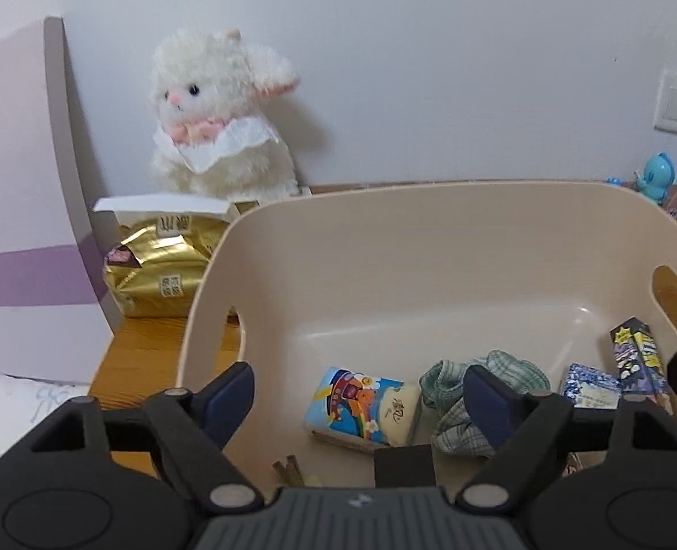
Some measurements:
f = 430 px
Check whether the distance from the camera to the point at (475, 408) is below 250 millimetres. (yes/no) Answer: yes
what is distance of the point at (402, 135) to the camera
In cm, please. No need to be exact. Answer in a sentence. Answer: The estimated depth of the point at (402, 135) from the camera is 51 centimetres.
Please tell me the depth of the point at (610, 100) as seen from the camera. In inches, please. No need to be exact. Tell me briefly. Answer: The depth of the point at (610, 100) is 18 inches.
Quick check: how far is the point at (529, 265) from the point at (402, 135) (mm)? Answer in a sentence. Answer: The actual distance between the point at (529, 265) and the point at (402, 135) is close to 265 millimetres.
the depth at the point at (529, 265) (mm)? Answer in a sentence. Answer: Looking through the camera, the point at (529, 265) is about 311 millimetres away.
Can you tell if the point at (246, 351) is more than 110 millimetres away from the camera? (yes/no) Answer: yes
